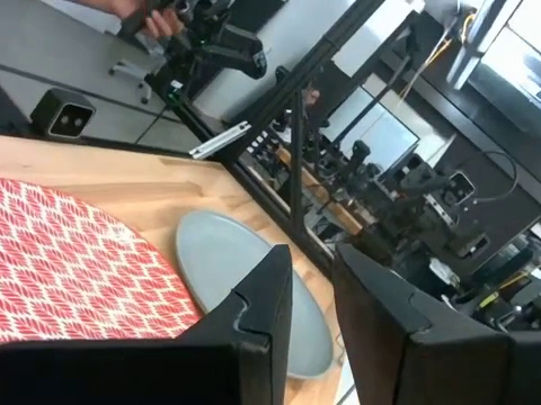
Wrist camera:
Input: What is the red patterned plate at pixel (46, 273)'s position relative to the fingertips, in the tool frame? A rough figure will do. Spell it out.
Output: one hundred seventy-two millimetres to the left, seventy-seven millimetres down, one hundred fifteen millimetres forward
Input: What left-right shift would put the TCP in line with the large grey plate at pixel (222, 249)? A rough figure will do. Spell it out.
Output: ninety-nine millimetres to the left
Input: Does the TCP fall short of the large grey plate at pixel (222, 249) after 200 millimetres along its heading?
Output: yes
